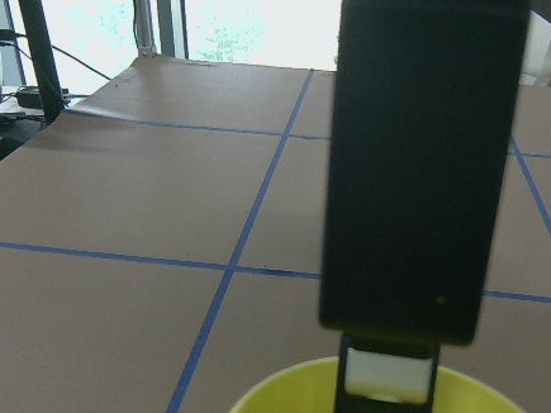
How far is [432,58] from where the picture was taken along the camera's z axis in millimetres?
102

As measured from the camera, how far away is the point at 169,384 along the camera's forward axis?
52.8 centimetres

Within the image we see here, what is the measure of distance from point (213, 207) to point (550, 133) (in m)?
0.655

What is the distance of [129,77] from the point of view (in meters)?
1.259

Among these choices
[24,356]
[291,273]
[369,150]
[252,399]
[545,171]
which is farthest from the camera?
[545,171]

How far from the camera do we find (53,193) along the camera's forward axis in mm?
832

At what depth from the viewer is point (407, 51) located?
10.2cm

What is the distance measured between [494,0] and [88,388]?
1.674 feet

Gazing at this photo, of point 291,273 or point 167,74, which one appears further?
point 167,74

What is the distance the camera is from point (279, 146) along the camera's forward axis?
98.0 centimetres

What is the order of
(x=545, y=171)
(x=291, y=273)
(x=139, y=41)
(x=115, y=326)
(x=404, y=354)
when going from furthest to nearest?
(x=139, y=41)
(x=545, y=171)
(x=291, y=273)
(x=115, y=326)
(x=404, y=354)

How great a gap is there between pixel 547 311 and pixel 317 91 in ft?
2.396

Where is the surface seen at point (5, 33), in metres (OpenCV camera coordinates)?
(-0.477, -0.307, 1.097)

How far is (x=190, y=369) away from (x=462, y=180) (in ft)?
1.553

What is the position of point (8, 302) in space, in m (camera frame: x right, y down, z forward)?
(-0.274, 0.099, 0.629)

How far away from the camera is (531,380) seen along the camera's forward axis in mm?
528

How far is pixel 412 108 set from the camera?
0.353 feet

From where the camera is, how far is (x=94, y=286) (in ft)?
2.134

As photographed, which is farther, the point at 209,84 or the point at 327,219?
the point at 209,84

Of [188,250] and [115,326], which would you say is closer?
[115,326]

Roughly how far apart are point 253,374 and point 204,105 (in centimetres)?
69.6

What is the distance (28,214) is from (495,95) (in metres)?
0.766

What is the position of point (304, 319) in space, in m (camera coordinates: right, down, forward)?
(0.030, 0.117, 0.604)
